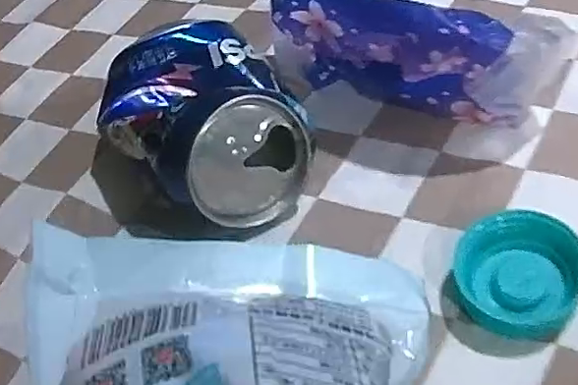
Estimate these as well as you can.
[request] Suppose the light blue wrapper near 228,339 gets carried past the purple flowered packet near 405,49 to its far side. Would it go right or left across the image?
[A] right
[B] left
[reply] A
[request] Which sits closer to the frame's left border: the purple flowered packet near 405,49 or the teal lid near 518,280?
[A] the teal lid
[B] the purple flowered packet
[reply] B
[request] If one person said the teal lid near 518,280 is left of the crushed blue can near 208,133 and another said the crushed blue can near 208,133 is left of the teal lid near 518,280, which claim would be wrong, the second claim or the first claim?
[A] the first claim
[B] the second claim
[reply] A
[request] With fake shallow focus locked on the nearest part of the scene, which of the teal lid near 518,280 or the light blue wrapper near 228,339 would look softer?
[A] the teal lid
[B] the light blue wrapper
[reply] A
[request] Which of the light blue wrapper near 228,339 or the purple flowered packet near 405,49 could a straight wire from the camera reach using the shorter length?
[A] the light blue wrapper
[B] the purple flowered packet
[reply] A
